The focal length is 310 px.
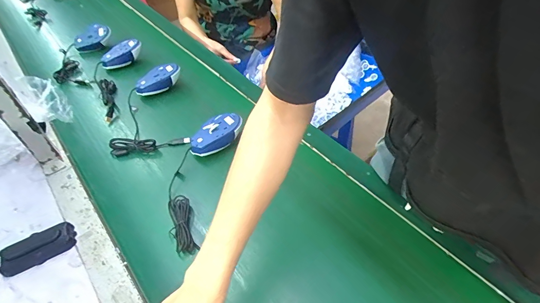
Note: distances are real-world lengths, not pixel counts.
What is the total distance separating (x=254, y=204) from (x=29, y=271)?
0.40 m

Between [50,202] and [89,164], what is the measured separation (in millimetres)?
106

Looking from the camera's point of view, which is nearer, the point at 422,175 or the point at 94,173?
the point at 422,175

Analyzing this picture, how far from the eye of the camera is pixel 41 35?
3.458 feet

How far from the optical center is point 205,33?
1254mm

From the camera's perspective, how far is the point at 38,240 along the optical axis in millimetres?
510

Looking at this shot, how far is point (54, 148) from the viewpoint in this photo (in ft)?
2.09

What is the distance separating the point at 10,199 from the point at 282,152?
1.791 feet

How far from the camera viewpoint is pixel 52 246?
1.653ft

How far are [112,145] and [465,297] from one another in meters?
0.69

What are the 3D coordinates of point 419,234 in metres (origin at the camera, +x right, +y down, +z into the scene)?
(0.258, 0.143, 0.538)

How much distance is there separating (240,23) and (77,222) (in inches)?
36.92

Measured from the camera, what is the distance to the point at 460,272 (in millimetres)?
492

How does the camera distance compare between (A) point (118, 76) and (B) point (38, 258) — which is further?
(A) point (118, 76)

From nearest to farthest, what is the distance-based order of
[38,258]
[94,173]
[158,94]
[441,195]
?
[441,195]
[38,258]
[94,173]
[158,94]

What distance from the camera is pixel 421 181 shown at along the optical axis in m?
0.41

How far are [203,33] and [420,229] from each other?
3.482 ft

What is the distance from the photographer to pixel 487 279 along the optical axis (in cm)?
47.1

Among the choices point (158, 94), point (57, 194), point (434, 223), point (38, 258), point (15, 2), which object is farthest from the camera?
point (15, 2)

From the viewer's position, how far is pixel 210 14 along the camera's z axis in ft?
3.86

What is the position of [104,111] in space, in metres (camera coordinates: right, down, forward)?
(-0.399, -0.096, 0.752)

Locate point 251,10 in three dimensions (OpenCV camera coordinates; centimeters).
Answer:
(-7.0, -52.6, 116.6)

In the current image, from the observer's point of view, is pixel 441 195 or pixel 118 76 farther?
pixel 118 76
